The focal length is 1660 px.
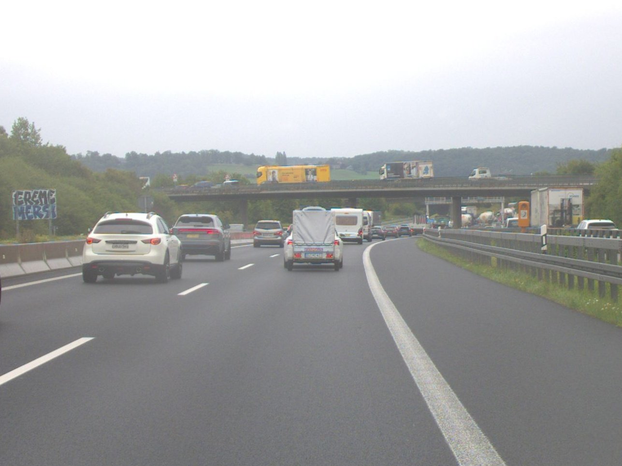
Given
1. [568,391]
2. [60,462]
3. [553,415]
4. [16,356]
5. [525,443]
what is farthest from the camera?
[16,356]

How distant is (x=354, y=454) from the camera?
10572 mm

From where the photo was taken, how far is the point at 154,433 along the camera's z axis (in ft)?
37.9

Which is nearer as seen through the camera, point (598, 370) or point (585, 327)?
point (598, 370)

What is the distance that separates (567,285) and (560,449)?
76.7 feet

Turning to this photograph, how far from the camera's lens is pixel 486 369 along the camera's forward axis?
16404 millimetres

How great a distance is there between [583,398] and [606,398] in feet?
0.64

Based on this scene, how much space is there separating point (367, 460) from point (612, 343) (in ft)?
33.5

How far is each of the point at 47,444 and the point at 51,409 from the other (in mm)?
2137

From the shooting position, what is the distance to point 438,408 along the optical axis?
43.1 ft

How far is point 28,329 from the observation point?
21909mm

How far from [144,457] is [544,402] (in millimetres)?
4351

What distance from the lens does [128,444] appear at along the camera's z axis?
11137 millimetres

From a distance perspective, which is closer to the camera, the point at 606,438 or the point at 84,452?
the point at 84,452

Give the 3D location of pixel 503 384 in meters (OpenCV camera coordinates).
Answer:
(1.75, 1.37, 15.00)

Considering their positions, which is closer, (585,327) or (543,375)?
(543,375)

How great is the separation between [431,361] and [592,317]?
27.9 ft

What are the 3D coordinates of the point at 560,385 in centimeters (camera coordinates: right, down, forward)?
(226, 138, 1496)

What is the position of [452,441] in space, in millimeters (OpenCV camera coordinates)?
(950, 1391, 11120)

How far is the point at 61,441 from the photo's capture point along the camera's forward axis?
11272mm

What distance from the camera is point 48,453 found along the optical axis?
1075cm

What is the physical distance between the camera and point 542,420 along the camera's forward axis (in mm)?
12642

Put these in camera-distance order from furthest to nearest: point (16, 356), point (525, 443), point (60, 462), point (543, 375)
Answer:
1. point (16, 356)
2. point (543, 375)
3. point (525, 443)
4. point (60, 462)
